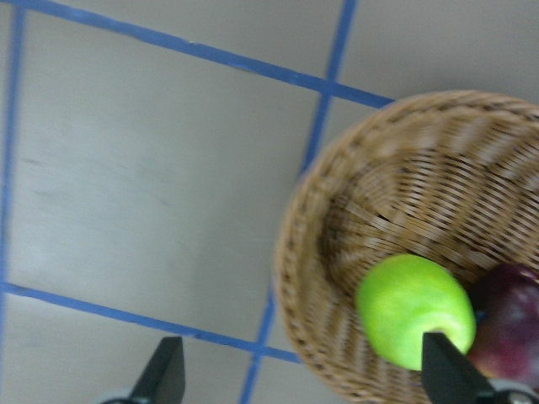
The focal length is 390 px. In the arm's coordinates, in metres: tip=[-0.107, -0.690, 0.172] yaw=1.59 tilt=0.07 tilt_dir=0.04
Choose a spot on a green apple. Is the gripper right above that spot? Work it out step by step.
Green apple: at (413, 310)
Going straight down, the gripper lands at: (288, 260)
Offset right in the image ≈ 0.086 m
Offset up in the image ≈ -0.040 m
Image right, in the arm's axes = (cos(yaw), sin(yaw)) = (cos(1.59), sin(1.59)) = (-0.019, 1.000)
Image up, in the arm's axes = (-sin(yaw), cos(yaw)) = (-1.000, -0.019)
Move = offset right × image right + offset up × image up = 0.086 × (-0.019, 1.000) + (-0.040) × (-1.000, -0.019) = (0.038, 0.087) m
New position = tip + move = (-0.107, -0.690) + (0.038, 0.087) = (-0.069, -0.603) m
Distance to move = √(0.038² + 0.087²) = 0.095 m
Lined up (within 0.02 m)? 0.095 ≥ 0.02, so no
